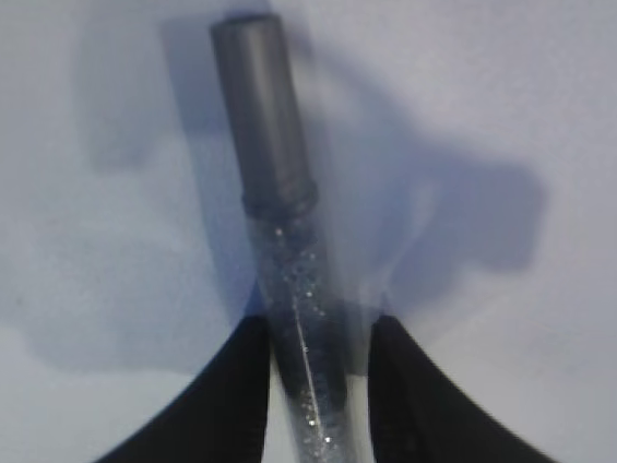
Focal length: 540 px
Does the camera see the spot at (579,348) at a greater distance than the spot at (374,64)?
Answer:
Yes.
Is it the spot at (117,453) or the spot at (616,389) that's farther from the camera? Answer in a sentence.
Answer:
Depth comparison of the spot at (117,453) and the spot at (616,389): the farther is the spot at (616,389).
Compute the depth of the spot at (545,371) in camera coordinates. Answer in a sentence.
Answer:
The distance between the lens and the spot at (545,371) is 12.9 cm.
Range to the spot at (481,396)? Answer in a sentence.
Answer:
From the look of it, the spot at (481,396) is 13.1 cm from the camera.
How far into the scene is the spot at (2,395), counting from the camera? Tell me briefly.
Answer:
The spot at (2,395) sits 12.1 cm from the camera.
